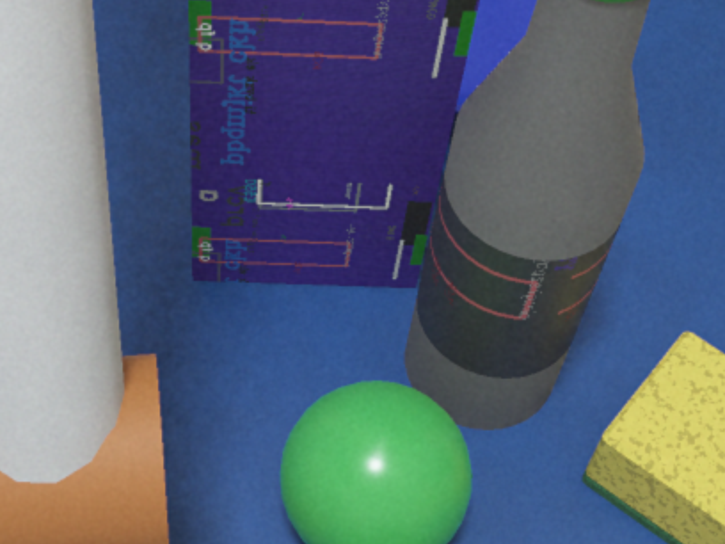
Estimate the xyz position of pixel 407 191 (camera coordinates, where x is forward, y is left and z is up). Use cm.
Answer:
(53.0, -1.7, 3.0)

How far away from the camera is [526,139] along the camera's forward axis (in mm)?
425

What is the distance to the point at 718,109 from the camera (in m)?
0.654

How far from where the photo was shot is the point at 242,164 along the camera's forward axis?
514 mm

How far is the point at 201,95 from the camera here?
1.583 ft

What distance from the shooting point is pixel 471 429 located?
0.551 meters

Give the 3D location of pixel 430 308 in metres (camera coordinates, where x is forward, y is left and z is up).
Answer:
(0.512, -0.024, -0.013)

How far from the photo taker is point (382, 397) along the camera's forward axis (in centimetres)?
48.3

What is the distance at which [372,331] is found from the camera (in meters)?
0.571

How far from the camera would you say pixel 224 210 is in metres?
0.537

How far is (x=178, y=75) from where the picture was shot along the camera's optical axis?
2.091 feet

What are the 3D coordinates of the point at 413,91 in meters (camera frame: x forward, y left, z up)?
(0.484, -0.017, 0.061)
